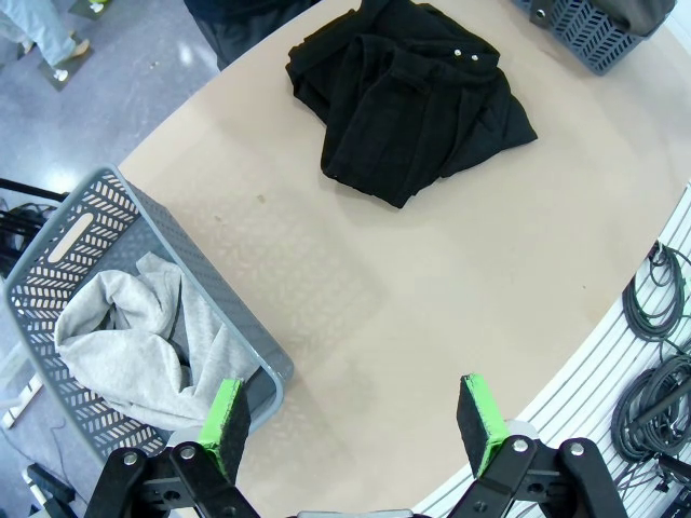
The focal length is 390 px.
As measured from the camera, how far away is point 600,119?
1.511 feet

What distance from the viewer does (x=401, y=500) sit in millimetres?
413

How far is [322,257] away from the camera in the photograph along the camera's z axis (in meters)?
0.452

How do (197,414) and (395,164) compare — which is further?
(395,164)

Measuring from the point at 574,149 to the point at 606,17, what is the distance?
0.656ft

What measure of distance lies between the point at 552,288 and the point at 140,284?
47.9 cm

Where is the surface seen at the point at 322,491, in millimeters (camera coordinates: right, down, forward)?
(-27, 280, 418)

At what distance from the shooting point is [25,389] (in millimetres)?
1283

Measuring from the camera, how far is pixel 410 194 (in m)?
0.429

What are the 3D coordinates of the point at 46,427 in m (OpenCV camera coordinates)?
(-1.348, 0.756, 1.284)

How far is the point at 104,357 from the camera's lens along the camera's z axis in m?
0.353

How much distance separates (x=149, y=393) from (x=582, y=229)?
55.9 cm

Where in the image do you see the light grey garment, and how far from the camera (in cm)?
(139, 339), 37.0 cm

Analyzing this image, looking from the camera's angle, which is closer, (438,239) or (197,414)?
(197,414)

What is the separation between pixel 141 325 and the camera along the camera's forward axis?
0.383 m

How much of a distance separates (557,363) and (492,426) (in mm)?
405

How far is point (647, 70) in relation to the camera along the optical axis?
47.0 cm

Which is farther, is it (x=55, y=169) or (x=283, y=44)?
(x=55, y=169)
